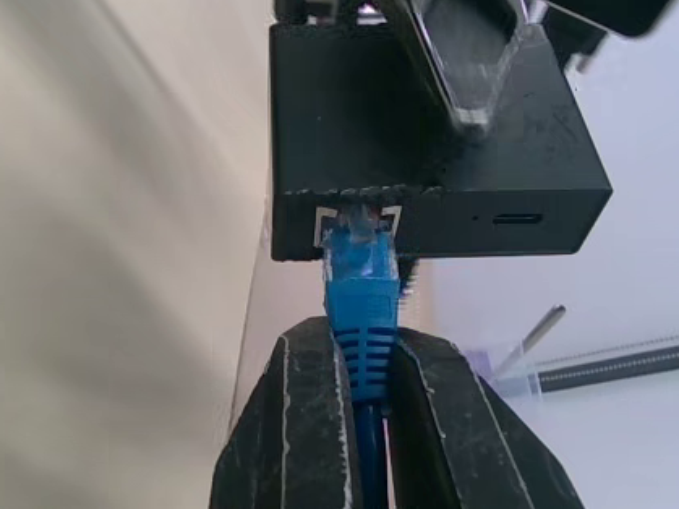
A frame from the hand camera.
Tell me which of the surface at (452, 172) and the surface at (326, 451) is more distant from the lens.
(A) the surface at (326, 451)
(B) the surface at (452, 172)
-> B
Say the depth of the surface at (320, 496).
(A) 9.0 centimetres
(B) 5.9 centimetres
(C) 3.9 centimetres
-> B
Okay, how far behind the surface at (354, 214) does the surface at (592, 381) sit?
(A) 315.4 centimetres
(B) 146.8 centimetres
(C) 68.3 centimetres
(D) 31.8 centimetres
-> C
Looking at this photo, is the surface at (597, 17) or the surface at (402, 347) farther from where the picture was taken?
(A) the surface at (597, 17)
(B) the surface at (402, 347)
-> A
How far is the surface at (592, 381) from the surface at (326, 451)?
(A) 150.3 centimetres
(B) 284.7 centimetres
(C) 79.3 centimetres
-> C
